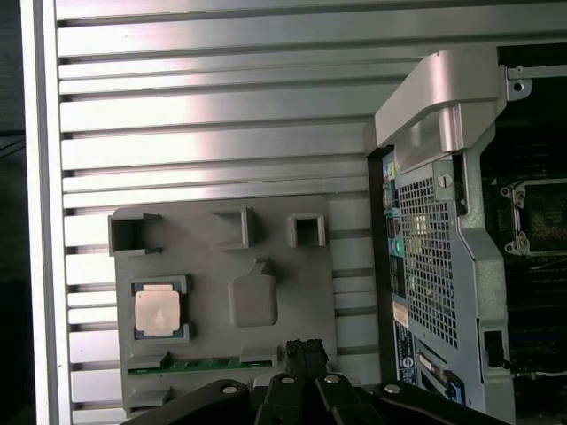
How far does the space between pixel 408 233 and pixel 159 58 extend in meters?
0.304

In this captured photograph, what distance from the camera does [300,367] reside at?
136 millimetres

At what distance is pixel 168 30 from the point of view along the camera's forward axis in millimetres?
368

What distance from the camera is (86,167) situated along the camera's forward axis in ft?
1.192

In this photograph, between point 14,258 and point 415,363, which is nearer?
point 415,363

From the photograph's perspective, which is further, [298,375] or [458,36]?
[458,36]

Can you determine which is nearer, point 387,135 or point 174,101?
point 387,135

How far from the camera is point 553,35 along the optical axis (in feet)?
1.209

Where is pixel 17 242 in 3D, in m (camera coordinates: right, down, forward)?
(-0.908, 0.090, 1.194)

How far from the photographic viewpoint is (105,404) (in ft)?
1.167

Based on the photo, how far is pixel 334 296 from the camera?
14.15 inches

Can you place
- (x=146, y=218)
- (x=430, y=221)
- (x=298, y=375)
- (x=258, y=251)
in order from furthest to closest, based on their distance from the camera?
(x=258, y=251)
(x=146, y=218)
(x=430, y=221)
(x=298, y=375)

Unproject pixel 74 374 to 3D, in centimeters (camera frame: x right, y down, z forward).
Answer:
(-21.2, 16.3, 35.6)

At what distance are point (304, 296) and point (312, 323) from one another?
0.094 feet

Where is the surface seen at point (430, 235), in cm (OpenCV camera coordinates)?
(10.5, 1.4, 24.8)

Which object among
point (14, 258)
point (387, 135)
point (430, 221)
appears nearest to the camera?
point (430, 221)

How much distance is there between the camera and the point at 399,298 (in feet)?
1.049

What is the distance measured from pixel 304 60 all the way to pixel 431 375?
0.326m

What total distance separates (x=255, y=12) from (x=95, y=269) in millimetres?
316

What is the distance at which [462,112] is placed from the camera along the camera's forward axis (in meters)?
0.196

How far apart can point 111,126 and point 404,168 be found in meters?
0.294

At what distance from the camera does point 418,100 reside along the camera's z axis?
214 millimetres

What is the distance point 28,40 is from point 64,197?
171 millimetres
